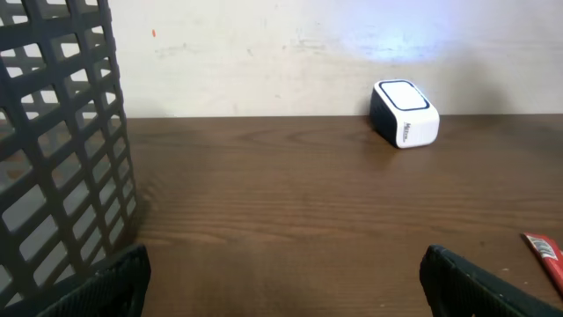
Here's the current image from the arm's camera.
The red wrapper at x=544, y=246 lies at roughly 0.31 m from the camera.
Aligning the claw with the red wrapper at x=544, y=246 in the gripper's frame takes 0.29 m to the right and 0.15 m down.
